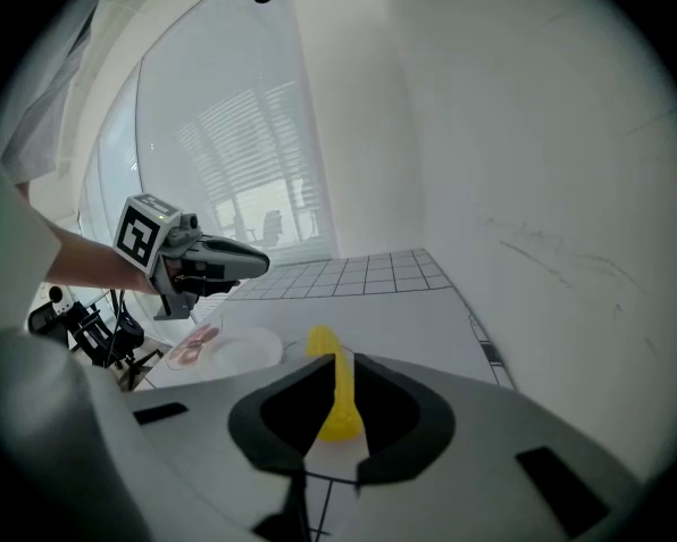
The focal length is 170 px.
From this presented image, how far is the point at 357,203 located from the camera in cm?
48.4

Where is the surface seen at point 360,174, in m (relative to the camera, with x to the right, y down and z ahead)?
(0.062, -0.276, 0.447)

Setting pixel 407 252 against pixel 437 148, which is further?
pixel 407 252

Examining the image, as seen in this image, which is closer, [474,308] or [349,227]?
[474,308]

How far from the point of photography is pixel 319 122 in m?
0.40

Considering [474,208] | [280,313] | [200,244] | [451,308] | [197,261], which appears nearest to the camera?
[197,261]

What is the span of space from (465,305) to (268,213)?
616mm

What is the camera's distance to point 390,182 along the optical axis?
0.44m

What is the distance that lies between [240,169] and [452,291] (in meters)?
0.72

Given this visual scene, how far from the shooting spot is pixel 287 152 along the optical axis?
465 mm

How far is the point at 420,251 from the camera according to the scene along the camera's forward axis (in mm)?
482

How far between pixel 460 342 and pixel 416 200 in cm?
40.3

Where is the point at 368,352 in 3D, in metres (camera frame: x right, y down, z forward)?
(0.040, 0.111, 0.216)

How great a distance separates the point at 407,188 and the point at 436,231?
16.2 centimetres

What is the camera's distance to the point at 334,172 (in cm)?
45.6

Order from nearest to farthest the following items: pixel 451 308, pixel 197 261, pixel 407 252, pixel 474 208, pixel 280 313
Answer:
pixel 197 261
pixel 474 208
pixel 451 308
pixel 280 313
pixel 407 252

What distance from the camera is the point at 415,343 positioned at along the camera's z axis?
0.21 m

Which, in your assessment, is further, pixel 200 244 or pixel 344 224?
pixel 344 224

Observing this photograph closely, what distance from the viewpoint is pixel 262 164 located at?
48.9cm

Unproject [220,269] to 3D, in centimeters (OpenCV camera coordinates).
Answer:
(-13.1, -0.1, 16.9)

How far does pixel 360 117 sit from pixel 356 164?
0.449 ft

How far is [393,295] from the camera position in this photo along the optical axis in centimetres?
32.0

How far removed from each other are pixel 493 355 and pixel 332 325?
24.0 centimetres
